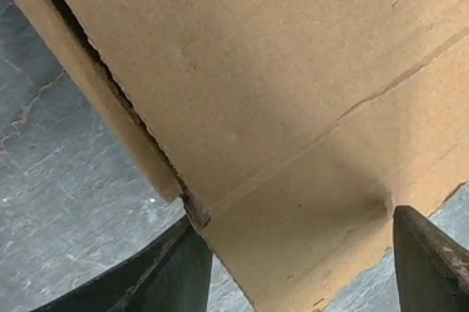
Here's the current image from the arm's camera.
Q1. What is the depth value of the cardboard at (321,18) (cm)? Round it.
A1. It's 12 centimetres away.

Q2. Is the cardboard at (321,18) on the gripper's line, within 2 centimetres?
A2. nope

